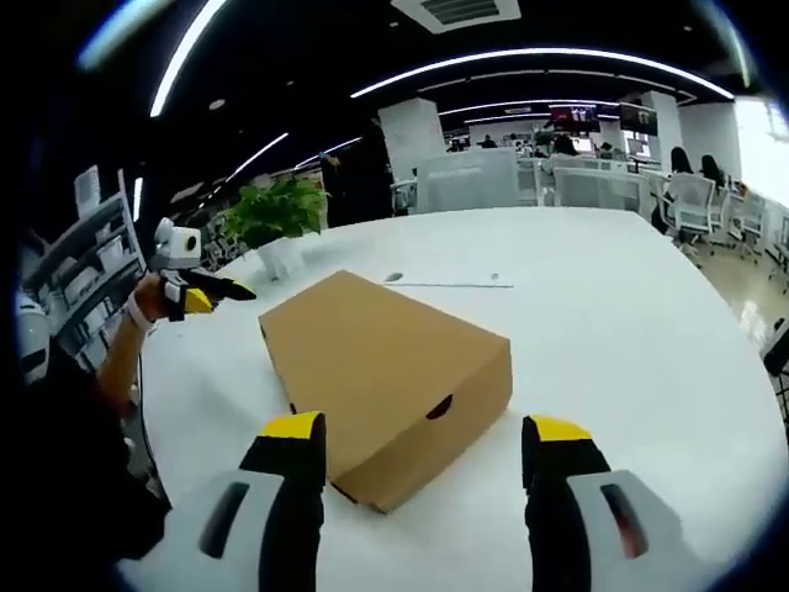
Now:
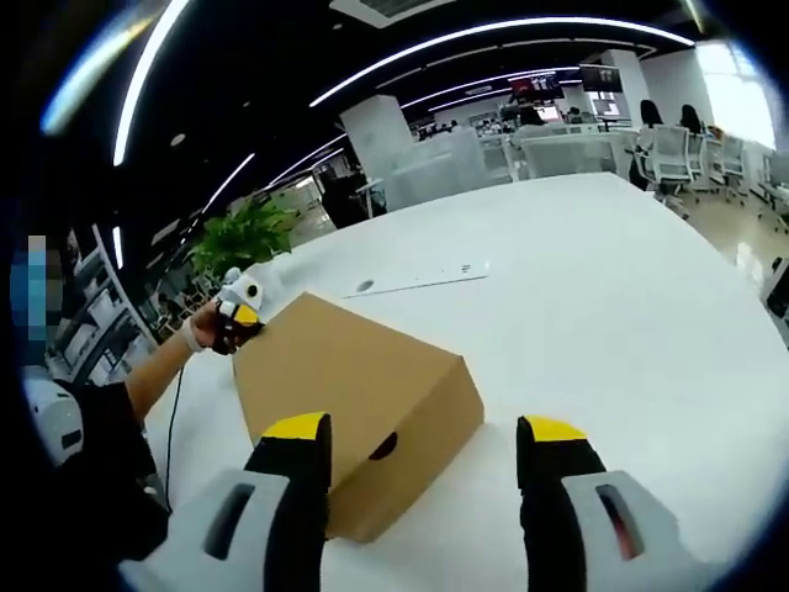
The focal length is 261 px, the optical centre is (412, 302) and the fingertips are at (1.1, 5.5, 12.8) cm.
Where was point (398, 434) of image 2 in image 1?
[453, 397]
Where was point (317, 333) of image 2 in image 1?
[361, 307]
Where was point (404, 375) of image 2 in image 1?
[458, 350]
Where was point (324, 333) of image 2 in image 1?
[369, 308]
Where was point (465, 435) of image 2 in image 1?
[495, 415]
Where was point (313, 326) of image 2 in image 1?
[355, 300]
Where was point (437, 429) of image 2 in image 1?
[479, 402]
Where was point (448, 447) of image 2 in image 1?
[483, 420]
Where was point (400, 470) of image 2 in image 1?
[442, 435]
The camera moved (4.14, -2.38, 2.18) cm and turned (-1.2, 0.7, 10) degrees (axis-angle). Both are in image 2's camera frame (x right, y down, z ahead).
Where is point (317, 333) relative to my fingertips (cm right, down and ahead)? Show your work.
In image 1: (361, 307)
Lens distortion: too large to triangulate
Depth by eye: about 25.7 cm
Right of the camera: about -9.9 cm
Down from the camera: about 3.2 cm
Offset = (right, down, depth) - fingertips = (-9.9, 3.2, 25.7) - (1.1, 5.5, 12.8) = (-11.0, -2.3, 12.9) cm
Is that point where the fingertips would close? no
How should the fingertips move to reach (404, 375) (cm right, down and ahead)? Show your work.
In image 1: (458, 350)
Lens distortion: small
Corrected for the turn = (458, 350) rotated by (1.2, -0.7, -10) degrees = (462, 336)
Shift in x = 462 - 404 = 58 px
Pixels from centre = 462 - 412 = 50 px
Depth = (focal length * move right - pixels from centre * move ahead) / shift = (261 * 4.14 - 50 * 2.18) / 58 = (1080.54 - 109) / 58 = 971.54 / 58 = 16.8 cm
Right of the camera = (x - centre x) * depth / focal length = (404 - 412) * 16.8 / 261 = -0.5 cm
Down from the camera = (y - centre y) * depth / focal length = (375 - 302) * 16.8 / 261 = 4.7 cm
Offset = (right, down, depth) - fingertips = (-0.5, 4.7, 16.8) - (1.1, 5.5, 12.8) = (-1.6, -0.8, 4.0) cm
Is that point where the fingertips would close? no
